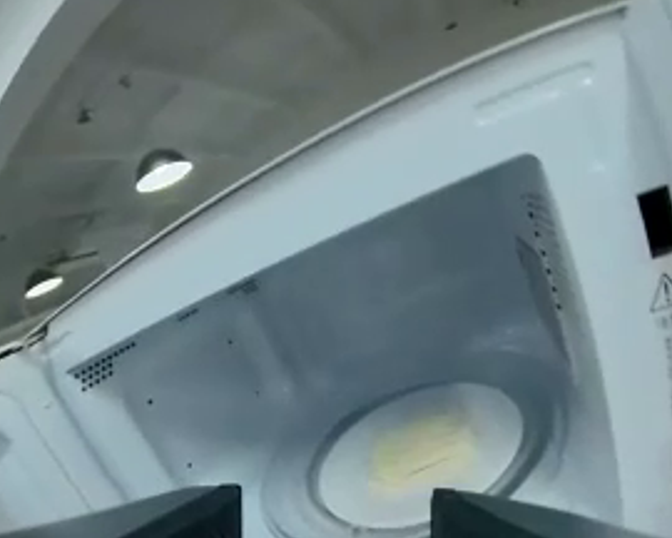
Prompt: What is the depth value of the spot at (x=222, y=18), in centimetres? Roughly is fine. Just the number.
Response: 313

Prompt: What is the depth value of the spot at (x=93, y=110), in centimetres? Roughly is fine. Just the number.
Response: 309

Prompt: What is the depth value of the spot at (x=628, y=414), in centimetres? Roughly is fine. Just the number.
Response: 12

